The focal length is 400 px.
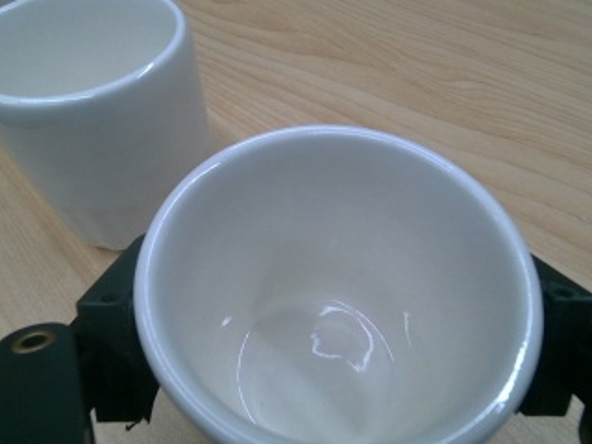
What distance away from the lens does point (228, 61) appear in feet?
0.724

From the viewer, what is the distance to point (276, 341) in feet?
0.342

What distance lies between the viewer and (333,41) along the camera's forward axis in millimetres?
234

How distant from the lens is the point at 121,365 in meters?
0.068

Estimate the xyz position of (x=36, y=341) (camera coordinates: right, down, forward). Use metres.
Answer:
(-0.041, 0.019, 0.062)

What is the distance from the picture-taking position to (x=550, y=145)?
18.3cm

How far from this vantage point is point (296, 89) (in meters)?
0.206

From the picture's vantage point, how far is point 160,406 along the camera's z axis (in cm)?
10.9

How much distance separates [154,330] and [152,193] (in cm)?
6.8

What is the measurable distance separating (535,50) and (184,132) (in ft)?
0.695

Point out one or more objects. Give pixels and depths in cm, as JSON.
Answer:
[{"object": "cup", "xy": [335, 285], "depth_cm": 10.7}]

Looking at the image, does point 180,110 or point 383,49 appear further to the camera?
point 383,49

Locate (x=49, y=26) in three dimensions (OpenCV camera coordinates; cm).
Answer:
(-7.8, -6.1, 12.3)

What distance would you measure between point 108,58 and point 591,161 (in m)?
0.198

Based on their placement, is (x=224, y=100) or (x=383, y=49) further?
(x=383, y=49)

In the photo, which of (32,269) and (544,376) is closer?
(544,376)

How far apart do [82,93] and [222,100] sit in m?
0.114

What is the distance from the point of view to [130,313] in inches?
2.69
